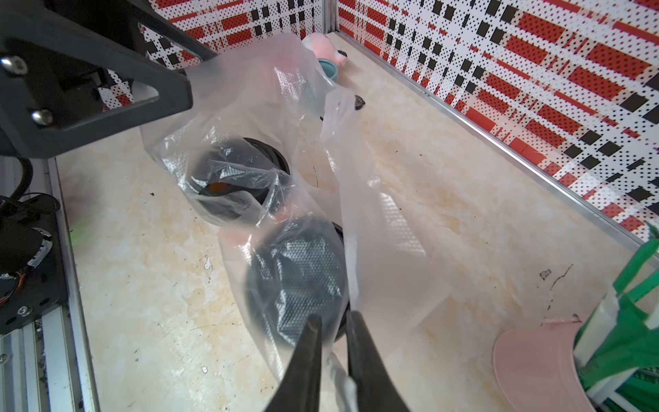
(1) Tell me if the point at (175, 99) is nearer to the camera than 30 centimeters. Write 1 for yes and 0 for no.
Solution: 1
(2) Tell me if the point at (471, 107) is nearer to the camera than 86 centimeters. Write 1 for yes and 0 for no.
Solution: 1
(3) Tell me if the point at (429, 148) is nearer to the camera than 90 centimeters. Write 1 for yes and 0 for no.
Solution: 1
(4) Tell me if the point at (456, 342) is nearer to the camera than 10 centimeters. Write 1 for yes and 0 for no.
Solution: 0
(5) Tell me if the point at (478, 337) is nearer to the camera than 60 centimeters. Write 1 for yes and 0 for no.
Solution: 1
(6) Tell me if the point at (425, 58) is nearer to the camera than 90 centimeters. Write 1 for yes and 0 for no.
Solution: 1
